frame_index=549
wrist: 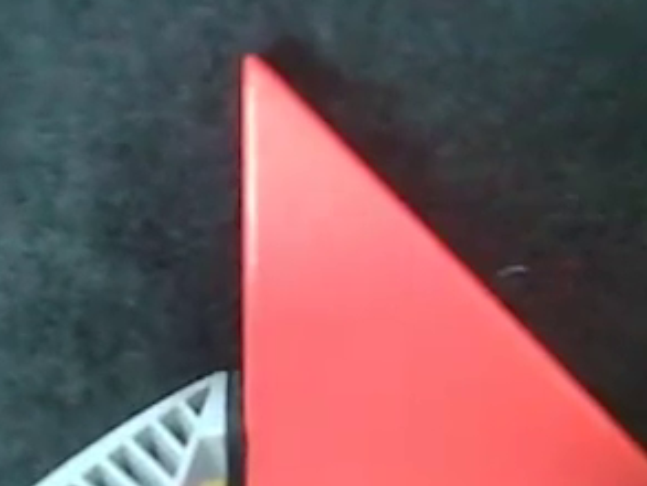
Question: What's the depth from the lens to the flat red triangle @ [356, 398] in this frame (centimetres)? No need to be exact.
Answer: Approximately 11 centimeters.

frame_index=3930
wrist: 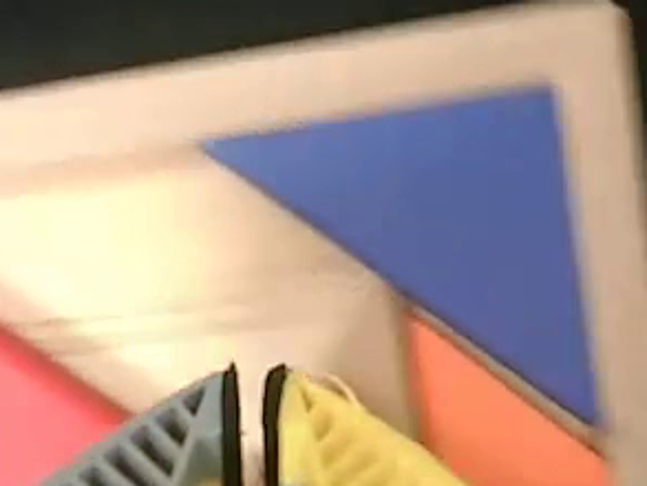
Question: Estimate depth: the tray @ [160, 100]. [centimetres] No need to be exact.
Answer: About 13 centimeters from the camera.

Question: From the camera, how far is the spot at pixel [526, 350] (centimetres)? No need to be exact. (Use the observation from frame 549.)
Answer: It's about 11 centimeters away.

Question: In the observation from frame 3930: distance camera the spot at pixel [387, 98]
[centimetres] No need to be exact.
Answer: Around 14 centimeters.

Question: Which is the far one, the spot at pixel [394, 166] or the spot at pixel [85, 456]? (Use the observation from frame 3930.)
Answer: The spot at pixel [394, 166], I'd say.

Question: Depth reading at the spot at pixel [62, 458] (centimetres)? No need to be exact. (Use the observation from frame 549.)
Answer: Estimated at 11 centimeters.

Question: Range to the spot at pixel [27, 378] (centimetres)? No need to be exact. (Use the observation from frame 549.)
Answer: Maybe 11 centimeters.

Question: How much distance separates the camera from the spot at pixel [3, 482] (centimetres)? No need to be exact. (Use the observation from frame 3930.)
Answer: 14 centimeters, roughly.

